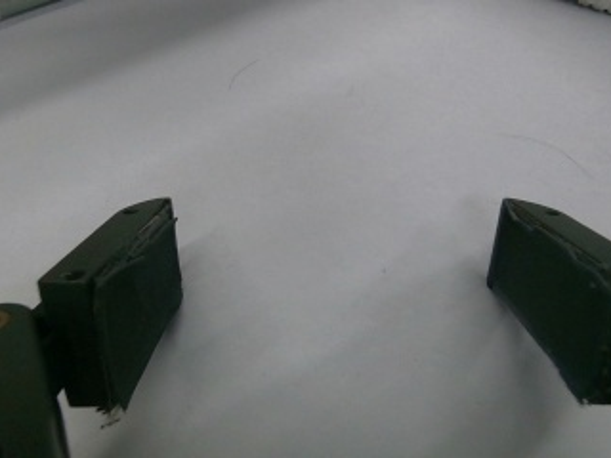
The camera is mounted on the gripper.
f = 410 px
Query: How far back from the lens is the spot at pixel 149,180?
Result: 4.4 inches
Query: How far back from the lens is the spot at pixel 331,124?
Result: 4.8 inches
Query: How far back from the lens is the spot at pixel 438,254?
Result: 4.1 inches
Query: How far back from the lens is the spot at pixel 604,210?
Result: 4.3 inches
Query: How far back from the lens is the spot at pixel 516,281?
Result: 3.1 inches
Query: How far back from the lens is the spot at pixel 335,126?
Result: 4.8 inches
